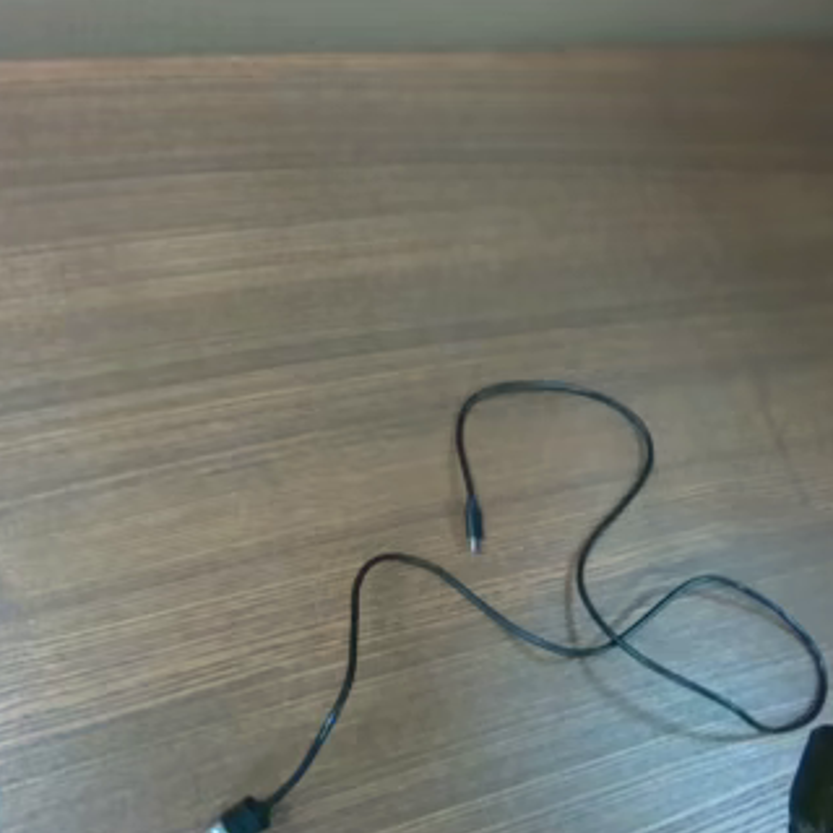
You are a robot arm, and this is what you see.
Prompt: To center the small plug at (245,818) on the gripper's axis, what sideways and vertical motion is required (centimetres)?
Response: Left: 6.4 cm, down: 21.4 cm.

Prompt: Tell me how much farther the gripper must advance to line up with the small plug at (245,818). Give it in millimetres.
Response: 179 mm.

